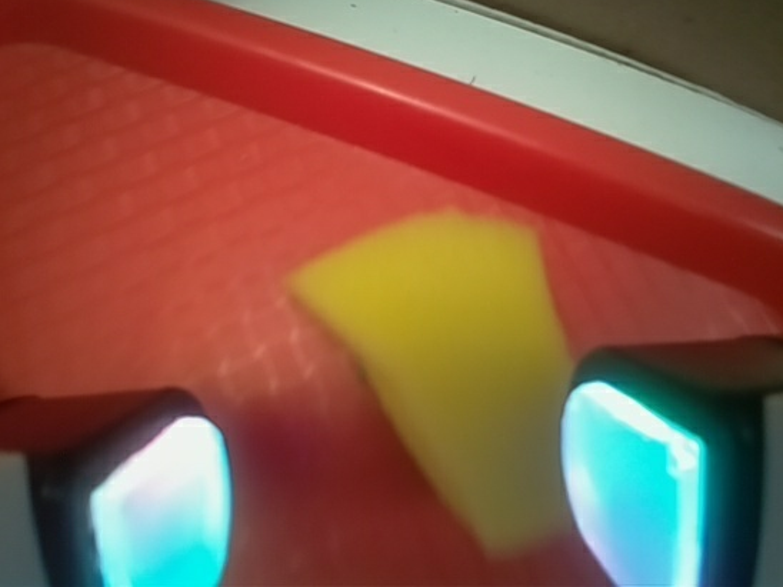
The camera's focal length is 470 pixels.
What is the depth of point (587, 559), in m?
0.096
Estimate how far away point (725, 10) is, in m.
0.117
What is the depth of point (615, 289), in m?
0.113
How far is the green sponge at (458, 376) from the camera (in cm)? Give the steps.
Actual size ≈ 4.6 cm
Endpoints: (393, 424), (555, 308)
Size in pixels = √((555 - 393)² + (424 - 308)²) = 199 px
Distance from the camera = focal length × actual size / size in pixels = 470 × 4.6 / 199 = 10.9 cm
